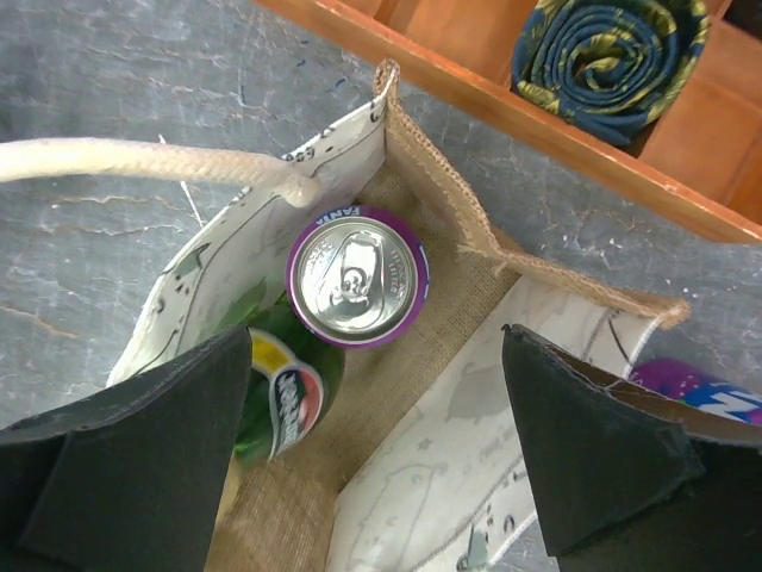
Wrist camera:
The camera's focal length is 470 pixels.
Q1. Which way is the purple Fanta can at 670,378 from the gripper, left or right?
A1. I'm going with right.

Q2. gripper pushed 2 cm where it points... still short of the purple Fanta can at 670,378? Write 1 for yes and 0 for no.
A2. 1

